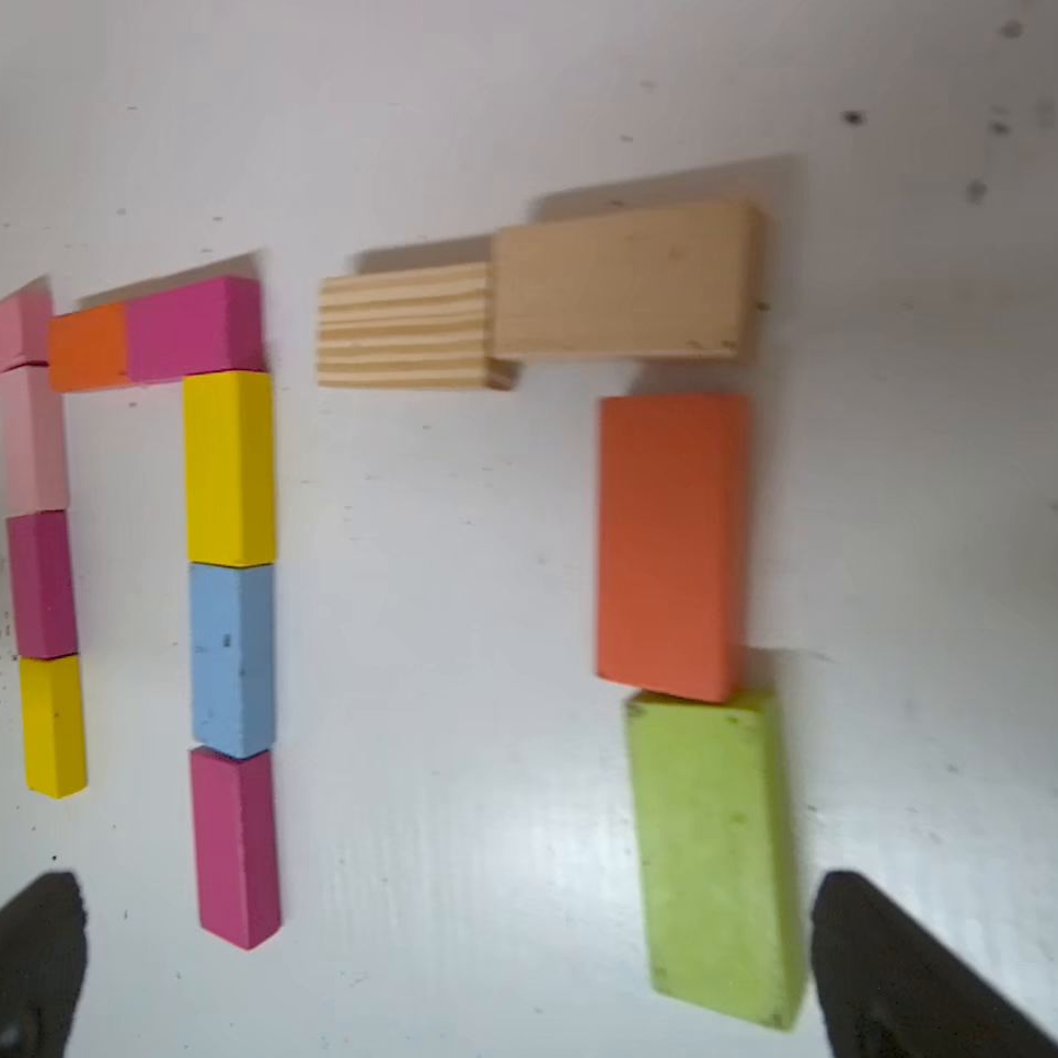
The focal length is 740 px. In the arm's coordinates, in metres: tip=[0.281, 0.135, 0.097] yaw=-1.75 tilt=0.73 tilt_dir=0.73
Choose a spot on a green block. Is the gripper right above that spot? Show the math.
Green block: at (715, 846)
Spot straight below the gripper: (659, 739)
Error right in the picture: about 0.012 m
Error up in the picture: about -0.019 m
Picture right, in the arm's axes = (cos(yaw), sin(yaw)) = (cos(-1.75), sin(-1.75)) = (-0.178, -0.984)
Picture up, in the arm's axes = (-sin(yaw), cos(yaw)) = (0.984, -0.178)
Move = error right * picture right + error up * picture up = 0.012 * (-0.178, -0.984) + (-0.019) * (0.984, -0.178) = (-0.021, -0.008) m
Target = tip + move = (0.281, 0.135) + (-0.021, -0.008) = (0.260, 0.127) m
Distance to move = sqrt((-0.021)^2 + (-0.008)^2) = 0.022 m
Lined up (within 0.02 m)? 0.022 >= 0.02, so no
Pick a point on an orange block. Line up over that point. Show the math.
Orange block: at (666, 539)
Spot straight below the gripper: (659, 739)
Error right in the picture: about 0.001 m
Error up in the picture: about 0.041 m
Picture right, in the arm's axes = (cos(yaw), sin(yaw)) = (cos(-1.75), sin(-1.75)) = (-0.178, -0.984)
Picture up, in the arm's axes = (-sin(yaw), cos(yaw)) = (0.984, -0.178)
Move = error right * picture right + error up * picture up = 0.001 * (-0.178, -0.984) + 0.041 * (0.984, -0.178) = (0.040, -0.008) m
Target = tip + move = (0.281, 0.135) + (0.040, -0.008) = (0.321, 0.127) m
Distance to move = sqrt(0.040^2 + (-0.008)^2) = 0.041 m
Lined up already (within 0.02 m)? 0.041 >= 0.02, so no
